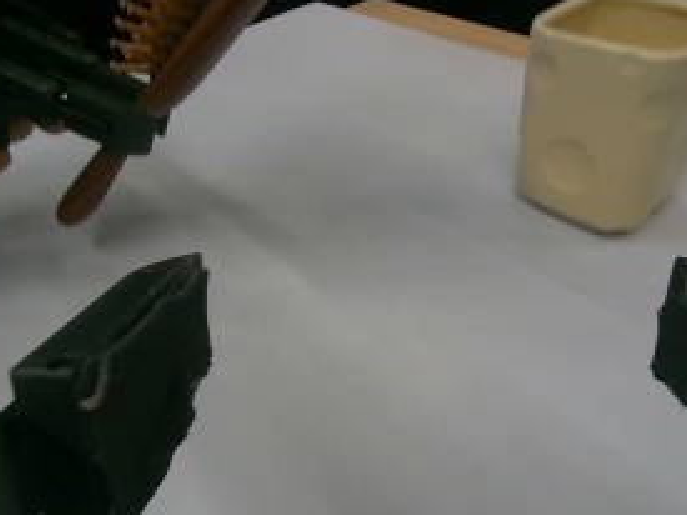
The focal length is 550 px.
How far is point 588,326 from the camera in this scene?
0.262 metres

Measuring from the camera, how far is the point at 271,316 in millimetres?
291

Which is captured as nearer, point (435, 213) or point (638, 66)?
point (638, 66)

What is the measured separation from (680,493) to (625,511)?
2.3 cm

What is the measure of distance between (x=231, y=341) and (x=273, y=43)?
395 mm

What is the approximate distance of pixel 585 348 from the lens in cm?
25.2

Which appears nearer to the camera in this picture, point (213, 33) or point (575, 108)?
point (213, 33)

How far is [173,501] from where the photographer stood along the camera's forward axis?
0.222 m

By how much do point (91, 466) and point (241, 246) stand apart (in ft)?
0.904

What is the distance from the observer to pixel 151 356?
0.248 ft

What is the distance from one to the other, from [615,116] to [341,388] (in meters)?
0.186

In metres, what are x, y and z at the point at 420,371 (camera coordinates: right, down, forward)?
(0.037, 0.053, 0.254)

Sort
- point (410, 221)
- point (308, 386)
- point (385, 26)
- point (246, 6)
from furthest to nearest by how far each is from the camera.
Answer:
point (385, 26)
point (410, 221)
point (308, 386)
point (246, 6)

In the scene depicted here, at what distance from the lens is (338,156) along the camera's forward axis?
40.1cm

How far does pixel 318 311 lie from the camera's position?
29.0 centimetres

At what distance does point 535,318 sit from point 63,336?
0.788ft

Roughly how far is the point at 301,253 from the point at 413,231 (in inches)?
2.73

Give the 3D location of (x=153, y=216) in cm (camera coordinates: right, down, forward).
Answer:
(-12.5, -2.7, 36.8)

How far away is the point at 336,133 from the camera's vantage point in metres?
0.426

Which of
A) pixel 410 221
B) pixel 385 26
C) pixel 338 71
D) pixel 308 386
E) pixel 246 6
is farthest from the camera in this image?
pixel 385 26

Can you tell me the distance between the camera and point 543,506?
0.202 meters

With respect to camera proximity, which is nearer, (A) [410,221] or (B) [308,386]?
(B) [308,386]

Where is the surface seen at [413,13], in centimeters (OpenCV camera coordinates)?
(8.6, -29.9, 65.8)
